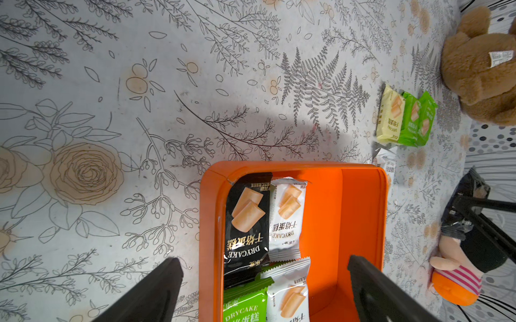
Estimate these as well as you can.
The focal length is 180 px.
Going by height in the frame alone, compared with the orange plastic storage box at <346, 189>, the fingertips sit lower.
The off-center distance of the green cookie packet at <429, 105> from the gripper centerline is 31.7 cm to the right.
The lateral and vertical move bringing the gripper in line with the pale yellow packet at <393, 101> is 20.3 cm to the right and 4.1 cm up.
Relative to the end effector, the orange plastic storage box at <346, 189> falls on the right.
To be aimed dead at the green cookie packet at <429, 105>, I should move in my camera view up.
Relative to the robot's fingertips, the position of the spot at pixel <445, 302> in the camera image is lower.
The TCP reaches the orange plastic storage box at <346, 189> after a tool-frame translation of 11.6 cm to the right, 5.2 cm down and 13.6 cm forward.
